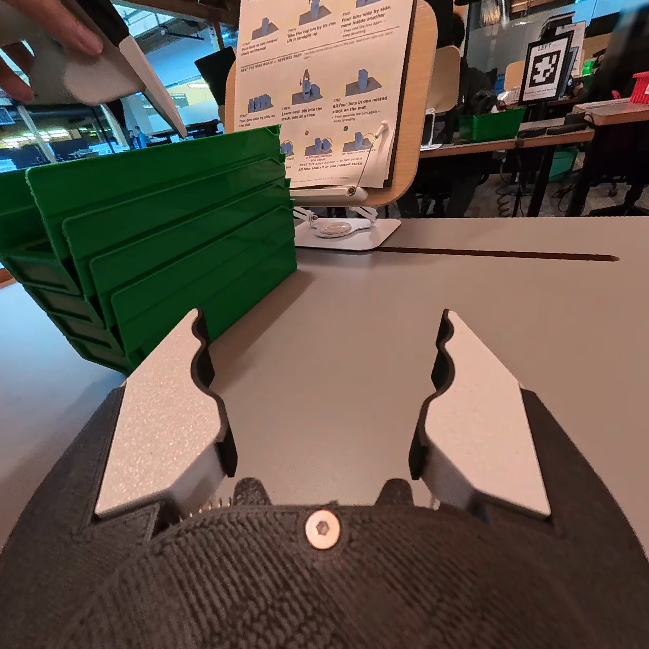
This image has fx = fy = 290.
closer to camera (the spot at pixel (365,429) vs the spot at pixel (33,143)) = spot at pixel (365,429)
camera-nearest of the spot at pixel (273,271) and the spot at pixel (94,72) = spot at pixel (94,72)
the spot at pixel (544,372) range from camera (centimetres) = 22.9
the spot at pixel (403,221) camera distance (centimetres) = 58.8
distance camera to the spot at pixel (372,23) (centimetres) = 37.6
